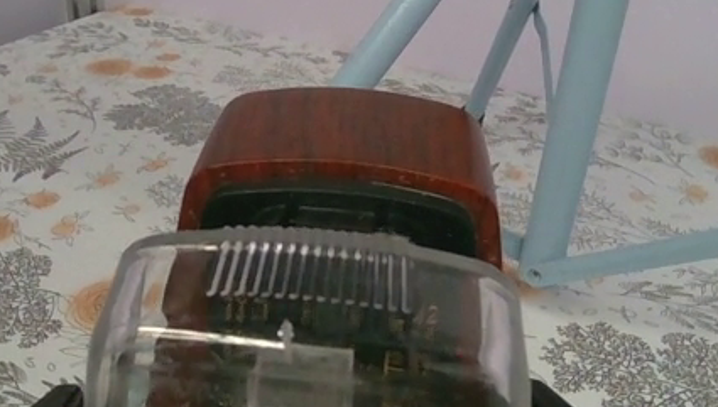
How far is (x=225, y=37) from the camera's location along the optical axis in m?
0.695

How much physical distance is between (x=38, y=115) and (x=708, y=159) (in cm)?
49.3

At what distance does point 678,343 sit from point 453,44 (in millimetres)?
341

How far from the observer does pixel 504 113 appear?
582mm

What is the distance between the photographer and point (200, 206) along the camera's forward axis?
89mm

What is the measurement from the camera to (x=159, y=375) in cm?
7.4

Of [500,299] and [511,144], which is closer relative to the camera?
[500,299]

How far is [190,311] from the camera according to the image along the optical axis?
0.244ft

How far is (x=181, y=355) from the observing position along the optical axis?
7.4 cm

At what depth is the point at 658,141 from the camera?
0.559 meters

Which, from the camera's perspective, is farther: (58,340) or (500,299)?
(58,340)

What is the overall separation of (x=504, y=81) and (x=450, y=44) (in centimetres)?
5.6

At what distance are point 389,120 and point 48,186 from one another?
0.401 m

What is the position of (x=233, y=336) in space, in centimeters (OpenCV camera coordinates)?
(-1.3, 1.4, 7.4)

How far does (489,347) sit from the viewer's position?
79 millimetres

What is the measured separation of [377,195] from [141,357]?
0.032 meters

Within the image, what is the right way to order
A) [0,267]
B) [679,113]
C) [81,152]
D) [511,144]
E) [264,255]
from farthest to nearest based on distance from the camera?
[679,113], [511,144], [81,152], [0,267], [264,255]

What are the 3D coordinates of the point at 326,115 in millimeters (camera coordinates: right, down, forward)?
(-4, -12, 96)

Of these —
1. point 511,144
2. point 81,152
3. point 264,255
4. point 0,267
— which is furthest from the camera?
point 511,144

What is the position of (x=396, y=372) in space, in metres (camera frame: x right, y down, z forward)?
(0.004, 0.017, 0.076)

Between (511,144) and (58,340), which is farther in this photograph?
(511,144)

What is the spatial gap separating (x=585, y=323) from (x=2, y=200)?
341mm

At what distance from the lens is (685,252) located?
0.291m
